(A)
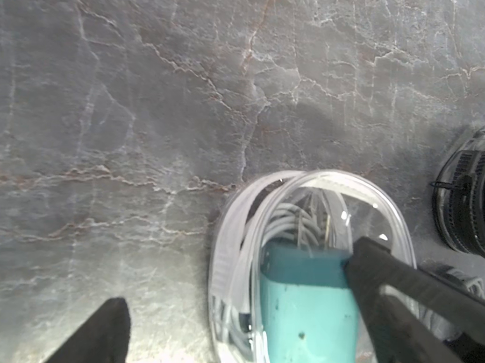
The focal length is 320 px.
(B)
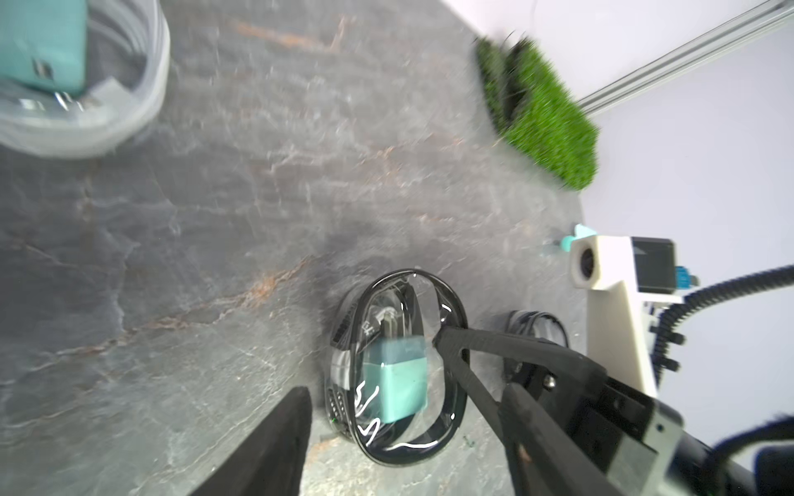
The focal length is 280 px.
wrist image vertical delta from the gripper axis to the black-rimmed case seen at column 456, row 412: 6.9 cm down
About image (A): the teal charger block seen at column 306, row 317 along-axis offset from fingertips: 1.8 cm
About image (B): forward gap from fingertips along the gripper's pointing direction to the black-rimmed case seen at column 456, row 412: 4.3 cm
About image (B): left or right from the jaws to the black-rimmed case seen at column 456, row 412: Right
